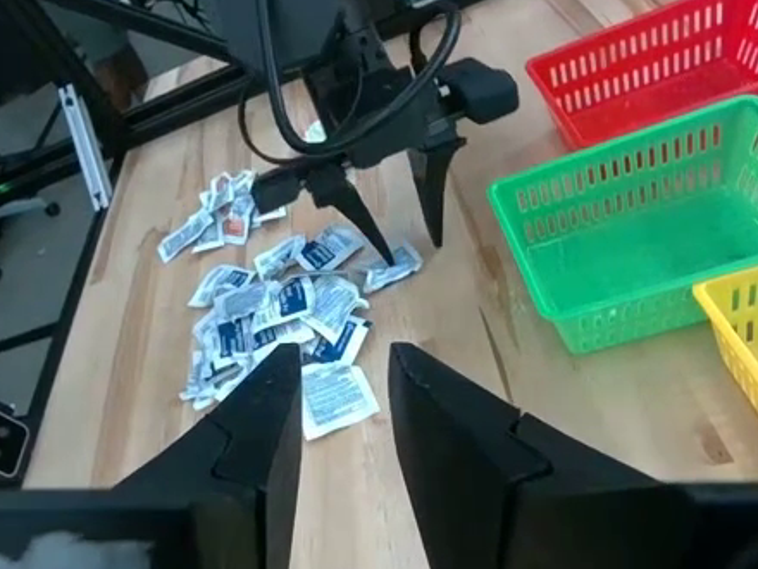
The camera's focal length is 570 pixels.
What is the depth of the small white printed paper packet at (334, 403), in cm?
38.0
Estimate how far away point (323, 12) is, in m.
0.29
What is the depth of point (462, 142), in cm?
37.4
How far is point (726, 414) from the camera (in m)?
0.27
